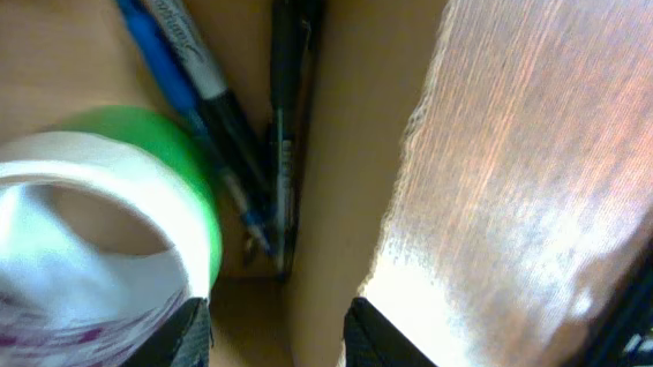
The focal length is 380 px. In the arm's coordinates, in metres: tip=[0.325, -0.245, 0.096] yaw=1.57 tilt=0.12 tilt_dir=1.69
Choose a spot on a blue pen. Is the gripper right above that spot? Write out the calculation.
Blue pen: at (180, 92)
Going straight down, the gripper lands at: (259, 165)
Gap right in the picture ≈ -0.035 m
Gap up in the picture ≈ 0.037 m
Picture right, in the arm's axes = (cos(yaw), sin(yaw)) = (cos(1.57), sin(1.57)) = (0.001, 1.000)
Picture up, in the arm's axes = (-sin(yaw), cos(yaw)) = (-1.000, 0.001)
Move = gap right · picture right + gap up · picture up = -0.035 · (0.001, 1.000) + 0.037 · (-1.000, 0.001) = (-0.037, -0.035) m
New position = tip + move = (0.325, -0.245) + (-0.037, -0.035) = (0.288, -0.280) m
Distance to move = √((-0.037)² + (-0.035)²) = 0.051 m
Lined up (within 0.02 m)? 0.051 ≥ 0.02, so no
